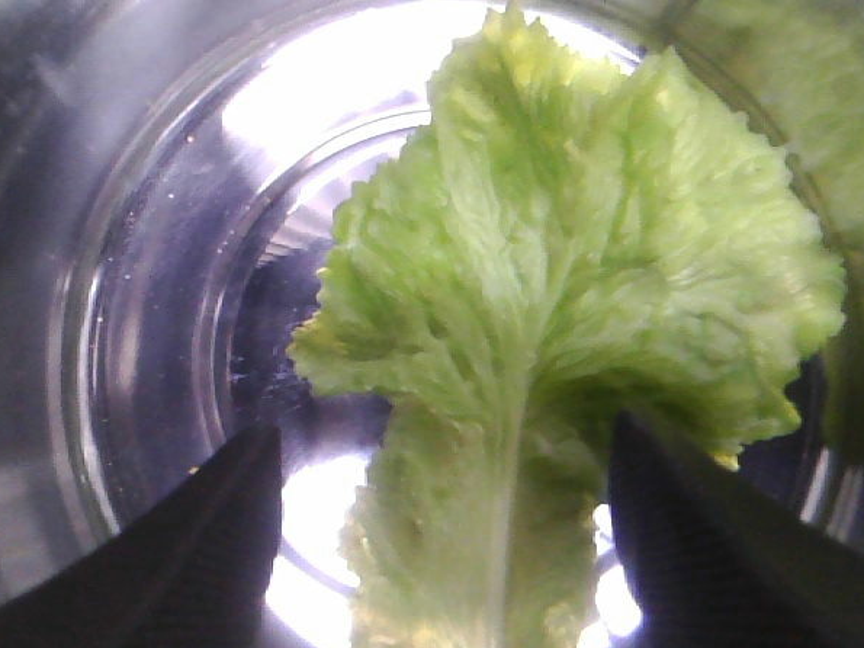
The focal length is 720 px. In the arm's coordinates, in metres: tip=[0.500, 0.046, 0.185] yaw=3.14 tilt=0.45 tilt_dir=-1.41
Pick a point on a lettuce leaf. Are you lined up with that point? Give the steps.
Lettuce leaf: at (574, 286)
Spot straight below the gripper: (446, 453)
Gap right in the picture ≈ 0.023 m
Gap up in the picture ≈ 0.029 m
Picture right, in the arm's axes = (cos(yaw), sin(yaw)) = (cos(3.14), sin(3.14)) = (-1.000, 0.002)
Picture up, in the arm's axes = (-sin(yaw), cos(yaw)) = (-0.002, -1.000)
Move = gap right × picture right + gap up × picture up = 0.023 × (-1.000, 0.002) + 0.029 × (-0.002, -1.000) = (-0.023, -0.029) m
Target = tip + move = (0.500, 0.046) + (-0.023, -0.029) = (0.477, 0.017) m
Distance to move = √((-0.023)² + (-0.029)²) = 0.037 m
Lined up (within 0.02 m)? 0.037 ≥ 0.02, so no
